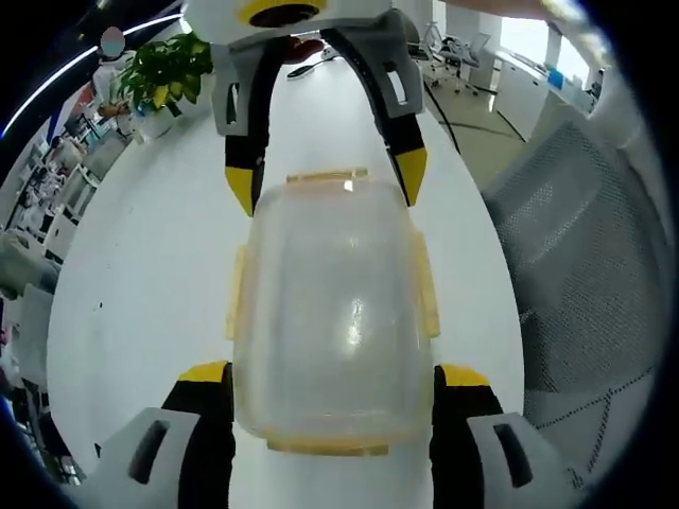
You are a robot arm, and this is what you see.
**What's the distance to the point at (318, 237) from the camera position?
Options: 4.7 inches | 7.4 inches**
7.4 inches

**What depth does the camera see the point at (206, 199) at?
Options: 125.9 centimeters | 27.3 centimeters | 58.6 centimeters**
27.3 centimeters

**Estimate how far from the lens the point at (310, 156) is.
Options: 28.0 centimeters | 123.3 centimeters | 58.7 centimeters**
28.0 centimeters

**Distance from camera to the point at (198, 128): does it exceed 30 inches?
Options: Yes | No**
No

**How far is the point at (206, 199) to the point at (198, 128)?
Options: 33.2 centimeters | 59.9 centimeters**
33.2 centimeters

